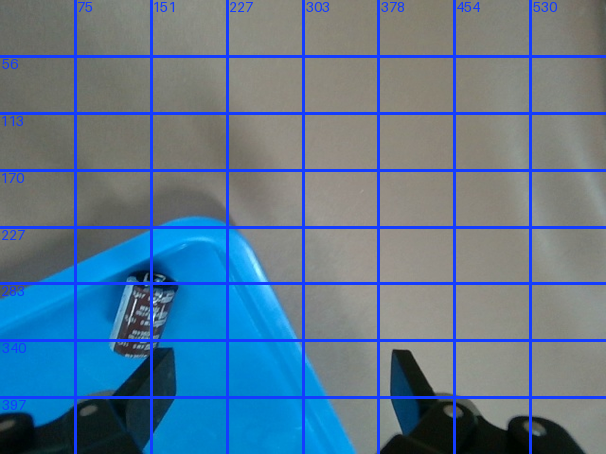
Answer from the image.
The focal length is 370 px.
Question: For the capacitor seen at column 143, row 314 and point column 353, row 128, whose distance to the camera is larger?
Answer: Point column 353, row 128.

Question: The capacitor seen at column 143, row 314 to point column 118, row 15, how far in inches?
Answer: 6.5 inches.

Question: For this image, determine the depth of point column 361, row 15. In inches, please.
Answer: 9.0 inches.

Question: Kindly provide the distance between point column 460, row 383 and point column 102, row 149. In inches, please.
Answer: 13.5 inches.

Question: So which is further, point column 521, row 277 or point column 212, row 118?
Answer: Point column 521, row 277.

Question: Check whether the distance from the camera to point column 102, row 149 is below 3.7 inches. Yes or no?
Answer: No.

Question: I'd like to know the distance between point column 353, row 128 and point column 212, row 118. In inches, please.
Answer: 3.6 inches.

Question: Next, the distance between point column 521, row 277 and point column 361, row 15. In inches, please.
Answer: 9.8 inches.

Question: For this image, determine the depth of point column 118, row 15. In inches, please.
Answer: 7.8 inches.

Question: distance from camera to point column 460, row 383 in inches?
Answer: 13.1 inches.

